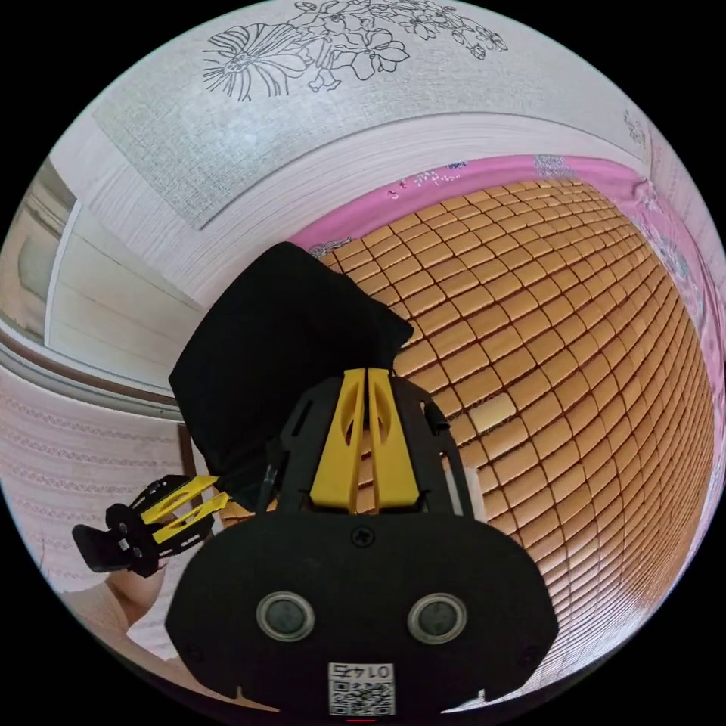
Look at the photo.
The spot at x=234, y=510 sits 22.0 centimetres from the camera.
